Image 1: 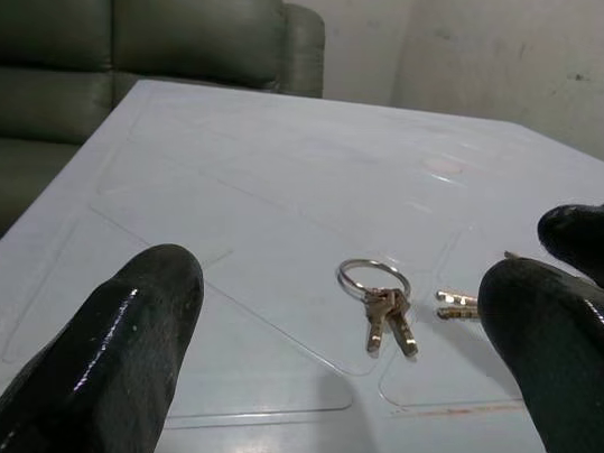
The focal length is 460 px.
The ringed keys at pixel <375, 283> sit 27 cm from the camera.
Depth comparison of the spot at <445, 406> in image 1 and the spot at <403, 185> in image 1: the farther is the spot at <403, 185> in image 1.
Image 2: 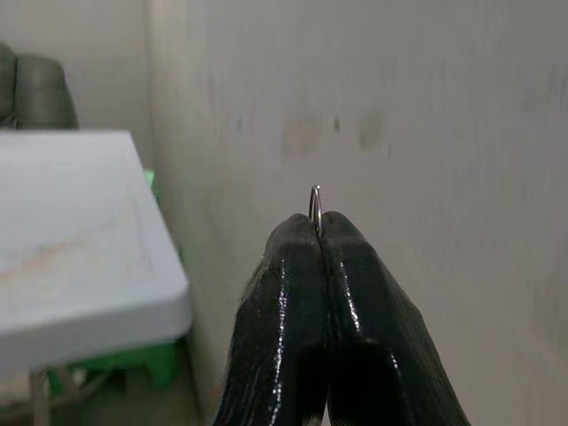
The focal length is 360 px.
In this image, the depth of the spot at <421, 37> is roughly 22 cm.
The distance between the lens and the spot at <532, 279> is 17 cm.
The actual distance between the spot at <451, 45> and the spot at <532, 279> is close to 13 cm.
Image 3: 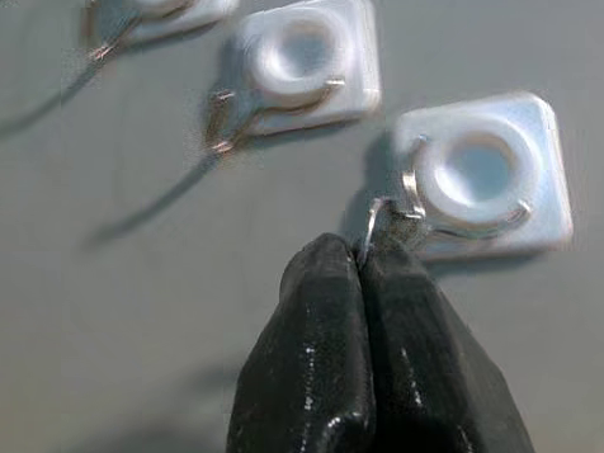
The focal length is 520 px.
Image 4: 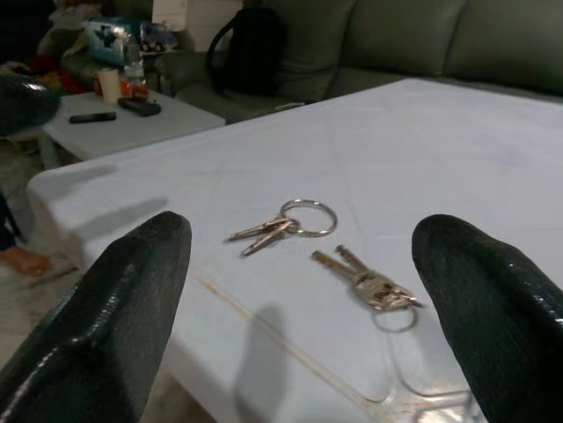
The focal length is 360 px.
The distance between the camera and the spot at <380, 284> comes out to 20 cm.
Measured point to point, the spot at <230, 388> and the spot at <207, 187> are 18 cm apart.
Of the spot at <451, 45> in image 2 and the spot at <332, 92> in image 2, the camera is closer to the spot at <451, 45> in image 2.
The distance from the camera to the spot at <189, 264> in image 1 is 10 cm.
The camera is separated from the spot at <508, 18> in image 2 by 17 cm.
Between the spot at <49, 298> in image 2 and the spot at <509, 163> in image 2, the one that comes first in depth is the spot at <509, 163> in image 2.
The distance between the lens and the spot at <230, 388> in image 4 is 15 cm.
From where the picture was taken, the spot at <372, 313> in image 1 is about 24 cm away.
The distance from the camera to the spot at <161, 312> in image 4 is 8 cm.
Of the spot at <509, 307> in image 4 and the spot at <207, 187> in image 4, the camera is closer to the spot at <509, 307> in image 4.
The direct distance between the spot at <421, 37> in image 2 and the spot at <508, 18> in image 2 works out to 5 cm.
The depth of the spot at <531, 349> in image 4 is 6 cm.
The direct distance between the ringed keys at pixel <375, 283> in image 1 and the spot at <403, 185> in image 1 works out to 21 cm.
